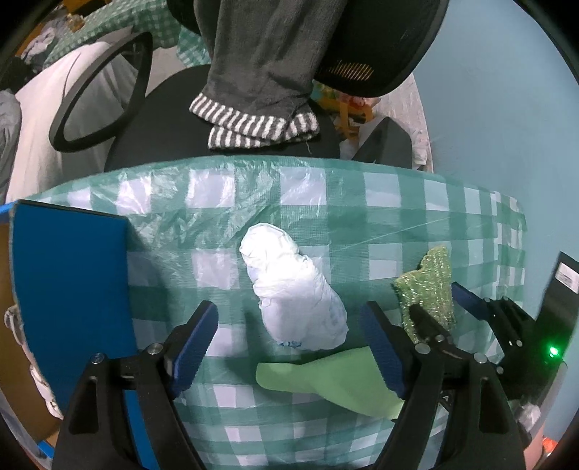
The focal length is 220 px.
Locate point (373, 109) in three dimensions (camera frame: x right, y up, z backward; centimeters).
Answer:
(28.5, 44.8, -60.0)

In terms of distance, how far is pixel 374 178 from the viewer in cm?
17.3

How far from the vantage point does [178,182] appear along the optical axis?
15.1cm

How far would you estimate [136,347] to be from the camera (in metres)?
0.147

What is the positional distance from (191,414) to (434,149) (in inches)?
29.62

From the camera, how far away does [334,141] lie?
40.0cm

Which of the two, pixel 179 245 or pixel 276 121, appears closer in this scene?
pixel 179 245

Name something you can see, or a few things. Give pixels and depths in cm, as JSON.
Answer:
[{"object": "light green cloth", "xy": [326, 380], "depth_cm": 14.1}]

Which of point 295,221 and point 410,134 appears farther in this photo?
point 410,134

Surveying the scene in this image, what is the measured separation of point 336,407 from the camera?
0.575 feet

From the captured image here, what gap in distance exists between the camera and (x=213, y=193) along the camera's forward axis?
15.5cm

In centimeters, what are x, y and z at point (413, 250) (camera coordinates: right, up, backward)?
(11.5, -0.6, -18.1)

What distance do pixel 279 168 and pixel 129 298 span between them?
164mm

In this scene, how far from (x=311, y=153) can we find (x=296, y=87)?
13.1cm

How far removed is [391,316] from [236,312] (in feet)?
0.446

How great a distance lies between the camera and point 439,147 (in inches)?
18.48

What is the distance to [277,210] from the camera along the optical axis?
0.534ft

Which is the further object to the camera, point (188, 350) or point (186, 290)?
point (186, 290)
